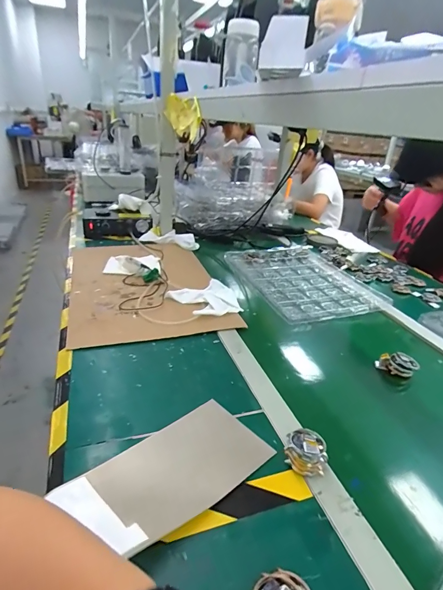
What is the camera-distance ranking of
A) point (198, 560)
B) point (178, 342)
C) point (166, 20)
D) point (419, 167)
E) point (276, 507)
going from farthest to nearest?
point (419, 167)
point (166, 20)
point (178, 342)
point (276, 507)
point (198, 560)

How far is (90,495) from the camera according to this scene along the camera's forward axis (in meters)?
0.390

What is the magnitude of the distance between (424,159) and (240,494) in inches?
42.89

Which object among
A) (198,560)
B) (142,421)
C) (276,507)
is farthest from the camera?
(142,421)

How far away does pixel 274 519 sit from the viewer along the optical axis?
0.393 metres

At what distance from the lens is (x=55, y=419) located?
1.606 ft

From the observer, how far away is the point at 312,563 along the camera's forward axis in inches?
13.91

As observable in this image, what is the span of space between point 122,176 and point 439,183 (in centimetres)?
136.0

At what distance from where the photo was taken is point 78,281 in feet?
2.892

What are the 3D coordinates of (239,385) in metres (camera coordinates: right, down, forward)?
(0.031, 0.153, 0.587)

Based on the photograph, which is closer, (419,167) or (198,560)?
(198,560)

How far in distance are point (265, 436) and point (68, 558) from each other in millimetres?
290

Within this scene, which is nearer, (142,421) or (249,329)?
(142,421)

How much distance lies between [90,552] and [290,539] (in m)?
0.211

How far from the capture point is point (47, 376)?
1.639 meters

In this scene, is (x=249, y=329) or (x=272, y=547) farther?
(x=249, y=329)

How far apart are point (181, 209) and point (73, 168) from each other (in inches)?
30.04

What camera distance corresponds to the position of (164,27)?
39.68 inches

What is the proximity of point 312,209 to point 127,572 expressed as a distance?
169.9 centimetres

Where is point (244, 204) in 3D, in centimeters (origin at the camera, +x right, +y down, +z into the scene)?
(8.9, -35.6, 137.6)

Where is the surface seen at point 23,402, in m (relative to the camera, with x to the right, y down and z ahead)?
(-0.841, 0.455, 1.487)

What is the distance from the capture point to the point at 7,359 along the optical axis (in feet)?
5.871

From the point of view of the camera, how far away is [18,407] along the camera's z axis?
146.6cm
